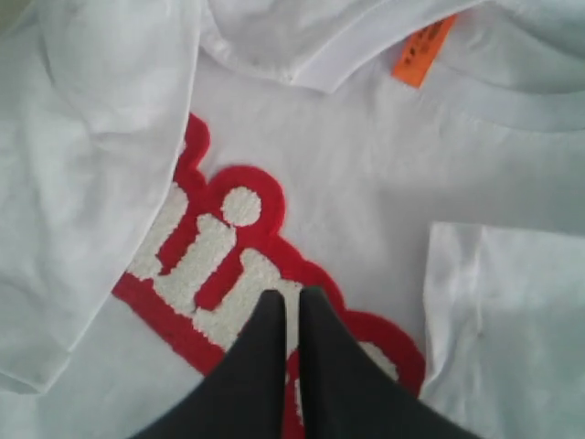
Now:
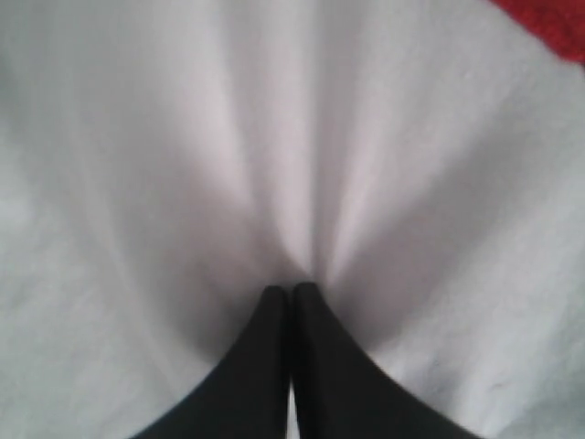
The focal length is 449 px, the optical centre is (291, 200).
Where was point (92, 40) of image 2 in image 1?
out of view
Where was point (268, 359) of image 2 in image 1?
on the gripper
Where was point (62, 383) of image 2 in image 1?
out of view
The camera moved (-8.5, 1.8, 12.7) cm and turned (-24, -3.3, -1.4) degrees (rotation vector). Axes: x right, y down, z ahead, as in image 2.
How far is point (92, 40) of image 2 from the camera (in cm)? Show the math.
Match in image 1: out of view, so can't triangulate
Depth by eye ~ 10.1 cm
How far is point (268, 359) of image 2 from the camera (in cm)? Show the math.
Match in image 1: it moves with the camera, so can't triangulate
Depth by eye ~ 8.2 cm
